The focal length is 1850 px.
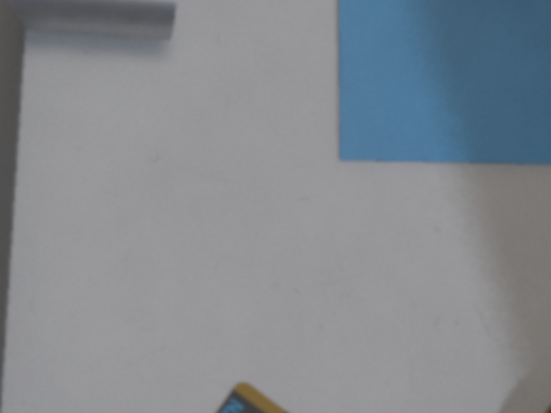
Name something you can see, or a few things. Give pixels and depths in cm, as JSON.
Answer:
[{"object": "tile", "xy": [468, 33], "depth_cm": 57.3}]

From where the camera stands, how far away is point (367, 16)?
568 millimetres

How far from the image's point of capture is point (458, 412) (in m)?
0.560

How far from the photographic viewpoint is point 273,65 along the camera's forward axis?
0.564 metres

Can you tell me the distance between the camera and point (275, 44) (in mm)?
564

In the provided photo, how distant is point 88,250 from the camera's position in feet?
1.797

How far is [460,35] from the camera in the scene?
572 millimetres

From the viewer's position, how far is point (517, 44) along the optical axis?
57.5 cm
